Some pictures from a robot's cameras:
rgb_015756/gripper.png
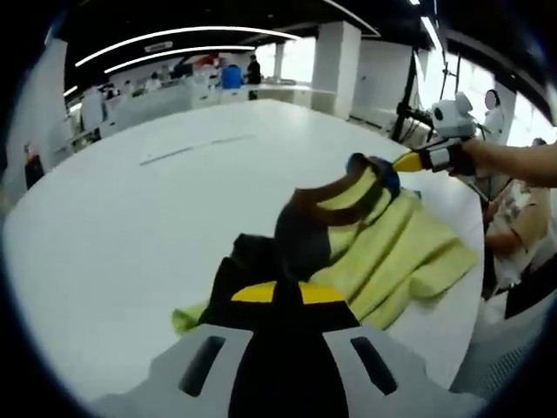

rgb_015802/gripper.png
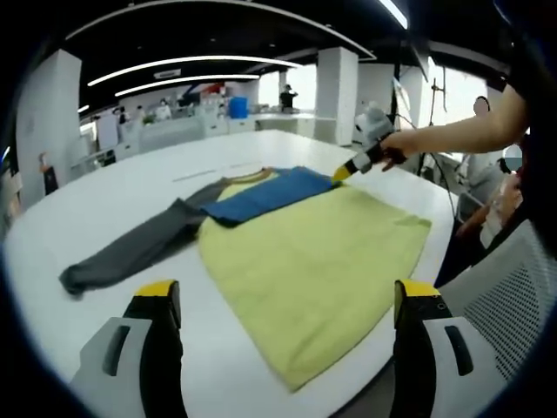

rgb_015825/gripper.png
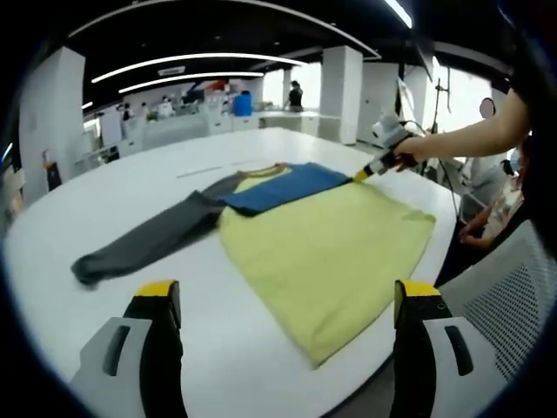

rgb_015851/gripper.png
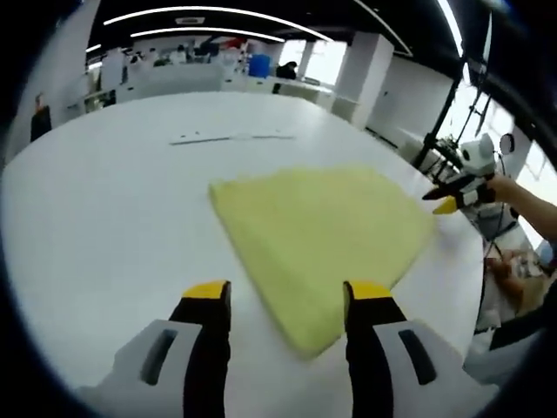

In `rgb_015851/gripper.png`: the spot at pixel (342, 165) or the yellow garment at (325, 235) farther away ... the spot at pixel (342, 165)
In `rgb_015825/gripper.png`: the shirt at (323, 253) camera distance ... 24.3 centimeters
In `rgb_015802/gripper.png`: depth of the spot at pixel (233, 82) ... 539.8 centimeters
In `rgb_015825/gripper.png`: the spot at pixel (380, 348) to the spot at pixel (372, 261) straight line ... 12.6 centimeters
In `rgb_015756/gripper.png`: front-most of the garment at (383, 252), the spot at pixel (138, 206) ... the garment at (383, 252)
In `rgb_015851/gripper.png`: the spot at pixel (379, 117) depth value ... 408.4 centimeters
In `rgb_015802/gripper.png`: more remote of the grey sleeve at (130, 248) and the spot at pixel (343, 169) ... the spot at pixel (343, 169)
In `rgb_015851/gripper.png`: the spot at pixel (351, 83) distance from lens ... 344.5 centimeters
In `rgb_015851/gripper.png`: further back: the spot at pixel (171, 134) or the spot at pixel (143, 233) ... the spot at pixel (171, 134)
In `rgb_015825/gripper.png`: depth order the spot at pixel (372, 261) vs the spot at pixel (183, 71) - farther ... the spot at pixel (183, 71)
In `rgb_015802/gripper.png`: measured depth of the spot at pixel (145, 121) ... 363.1 centimeters
